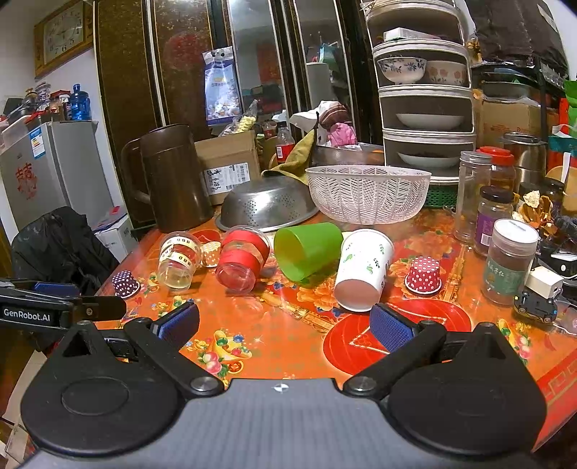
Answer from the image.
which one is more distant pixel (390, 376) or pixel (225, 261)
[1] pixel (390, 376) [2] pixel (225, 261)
[2] pixel (225, 261)
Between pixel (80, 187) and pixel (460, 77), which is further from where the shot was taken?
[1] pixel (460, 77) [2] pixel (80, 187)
[2] pixel (80, 187)
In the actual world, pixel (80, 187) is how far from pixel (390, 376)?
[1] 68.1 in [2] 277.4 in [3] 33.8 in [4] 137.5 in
[1] 68.1 in
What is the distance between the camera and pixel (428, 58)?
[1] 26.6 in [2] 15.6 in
[2] 15.6 in
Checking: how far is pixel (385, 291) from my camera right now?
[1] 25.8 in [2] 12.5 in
[2] 12.5 in
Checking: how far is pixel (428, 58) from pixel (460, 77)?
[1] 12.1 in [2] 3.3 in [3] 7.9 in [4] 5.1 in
[2] 3.3 in
